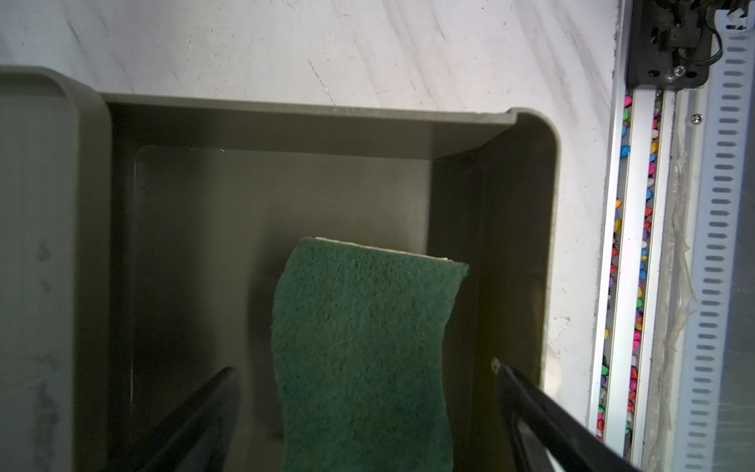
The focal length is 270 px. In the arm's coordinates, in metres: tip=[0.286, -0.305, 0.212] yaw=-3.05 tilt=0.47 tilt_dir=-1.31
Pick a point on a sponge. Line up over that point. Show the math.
Sponge: pixel (363, 305)
Spot straight below the gripper: (372, 376)
Offset right in the picture ≈ -0.004 m
Offset up in the picture ≈ 0.024 m
Picture right, in the arm's axes = (cos(yaw), sin(yaw)) = (cos(-3.05), sin(-3.05)) = (-0.996, -0.091)
Picture up, in the arm's axes = (-sin(yaw), cos(yaw)) = (0.091, -0.996)
Move = offset right × picture right + offset up × picture up = -0.004 × (-0.996, -0.091) + 0.024 × (0.091, -0.996) = (0.006, -0.024) m
Goal = tip + move = (0.286, -0.305) + (0.006, -0.024) = (0.292, -0.329) m
Distance to move = √(0.006² + (-0.024)²) = 0.025 m
Lined up to begin with (within 0.02 m)? 0.025 ≥ 0.02, so no
